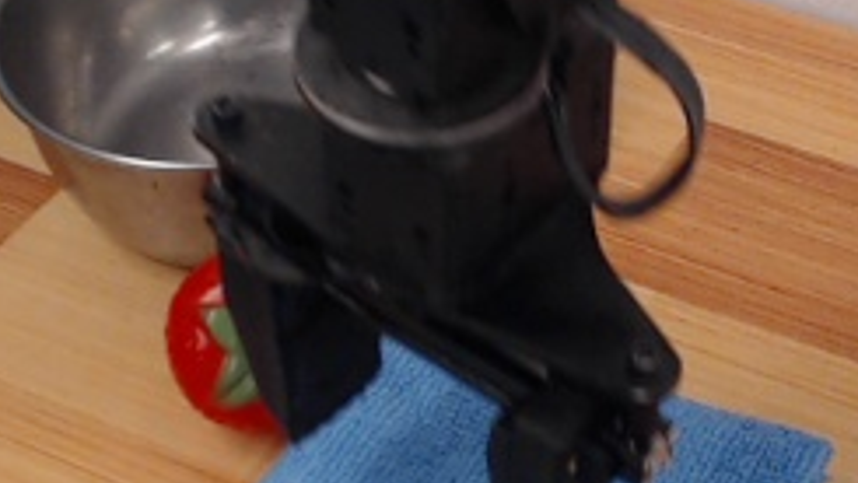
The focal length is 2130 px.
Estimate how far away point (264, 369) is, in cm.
40.4
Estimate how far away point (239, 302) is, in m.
0.392
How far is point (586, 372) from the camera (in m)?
0.350
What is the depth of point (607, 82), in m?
0.363
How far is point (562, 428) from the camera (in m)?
0.360
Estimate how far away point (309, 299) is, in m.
0.396
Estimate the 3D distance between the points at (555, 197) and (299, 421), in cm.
8.2
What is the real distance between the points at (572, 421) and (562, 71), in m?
0.059
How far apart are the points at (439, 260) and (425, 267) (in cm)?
0.5
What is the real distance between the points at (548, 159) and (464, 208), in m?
0.024
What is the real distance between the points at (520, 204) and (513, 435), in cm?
3.9
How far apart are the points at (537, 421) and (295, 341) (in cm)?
6.2
